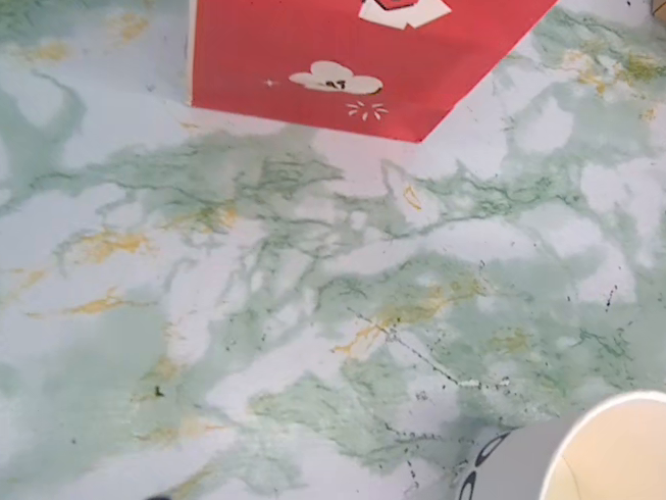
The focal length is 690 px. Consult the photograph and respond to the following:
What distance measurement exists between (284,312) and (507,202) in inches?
4.79

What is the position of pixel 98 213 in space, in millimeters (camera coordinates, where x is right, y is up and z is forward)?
(-90, 17, 315)

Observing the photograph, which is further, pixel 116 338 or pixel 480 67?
pixel 116 338

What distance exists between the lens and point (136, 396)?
1.002ft

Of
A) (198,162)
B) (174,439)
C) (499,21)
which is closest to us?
(499,21)

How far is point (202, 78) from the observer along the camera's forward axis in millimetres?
294

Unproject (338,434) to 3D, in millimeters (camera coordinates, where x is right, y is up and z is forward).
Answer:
(7, -71, 314)

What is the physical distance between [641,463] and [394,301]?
0.13 meters

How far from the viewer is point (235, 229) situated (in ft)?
1.06

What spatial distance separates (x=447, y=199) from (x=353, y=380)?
9.2 centimetres

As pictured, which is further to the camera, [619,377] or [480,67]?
[619,377]

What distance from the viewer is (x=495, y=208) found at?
0.34 metres

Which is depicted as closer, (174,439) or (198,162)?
(174,439)

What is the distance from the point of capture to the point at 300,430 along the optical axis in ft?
1.02

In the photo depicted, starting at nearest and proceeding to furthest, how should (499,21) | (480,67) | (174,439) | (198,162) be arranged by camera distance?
(499,21) → (480,67) → (174,439) → (198,162)

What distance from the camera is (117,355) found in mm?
307

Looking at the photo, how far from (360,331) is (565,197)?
0.13m

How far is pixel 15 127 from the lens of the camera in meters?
0.32

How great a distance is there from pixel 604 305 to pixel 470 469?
11.0 cm

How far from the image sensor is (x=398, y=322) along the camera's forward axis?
0.33m

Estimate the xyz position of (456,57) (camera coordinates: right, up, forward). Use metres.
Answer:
(0.047, 0.068, 0.249)

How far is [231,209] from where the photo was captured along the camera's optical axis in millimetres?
324

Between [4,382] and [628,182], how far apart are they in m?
0.30
